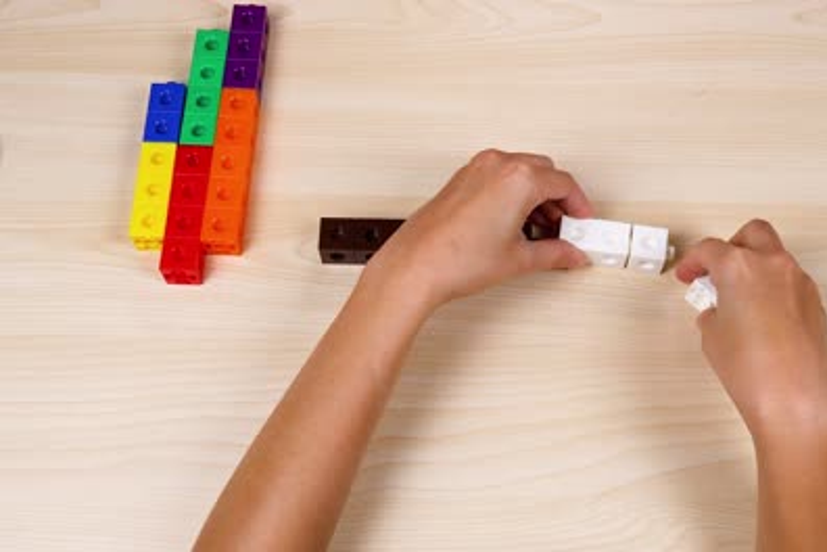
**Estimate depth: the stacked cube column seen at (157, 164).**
It's about 87.8cm away.

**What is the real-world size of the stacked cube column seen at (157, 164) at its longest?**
Estimated 9.9cm.

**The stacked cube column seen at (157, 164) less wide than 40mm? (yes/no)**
yes

